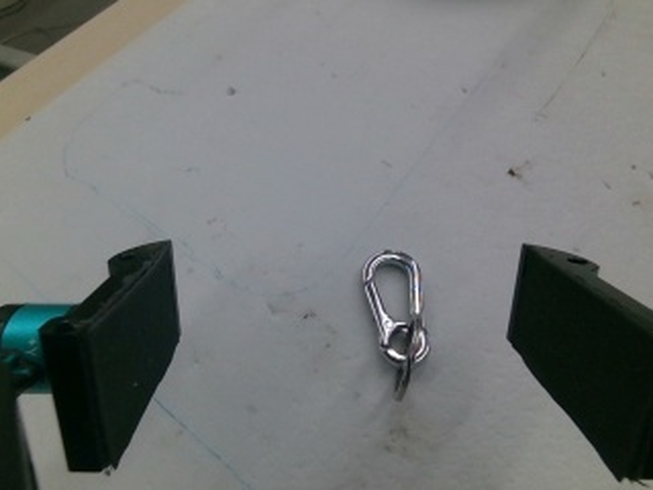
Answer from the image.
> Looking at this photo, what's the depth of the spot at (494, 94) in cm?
23.4
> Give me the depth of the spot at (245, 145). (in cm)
22.7
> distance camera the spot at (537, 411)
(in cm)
15.6
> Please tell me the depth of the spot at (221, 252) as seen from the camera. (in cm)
19.6
